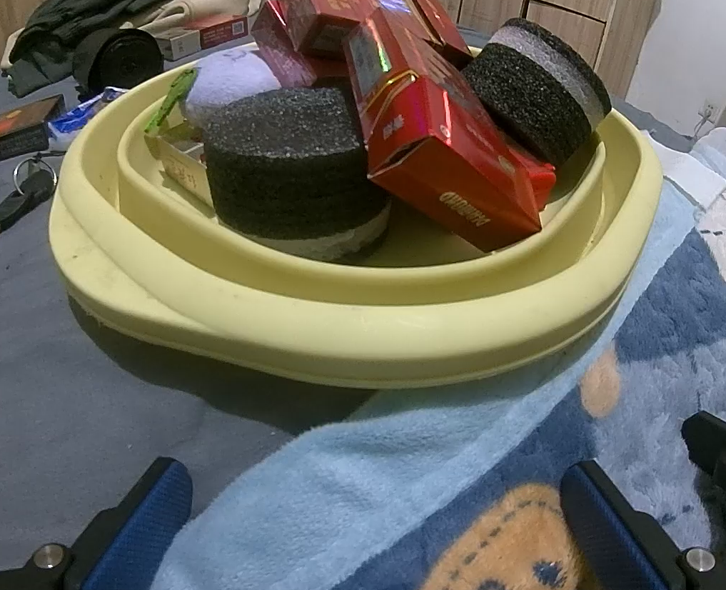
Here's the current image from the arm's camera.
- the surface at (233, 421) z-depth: 11.0 cm
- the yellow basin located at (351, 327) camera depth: 9.0 cm
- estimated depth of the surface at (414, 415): 9.7 cm
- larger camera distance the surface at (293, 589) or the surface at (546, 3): the surface at (546, 3)
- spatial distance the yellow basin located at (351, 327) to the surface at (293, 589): 5.6 cm
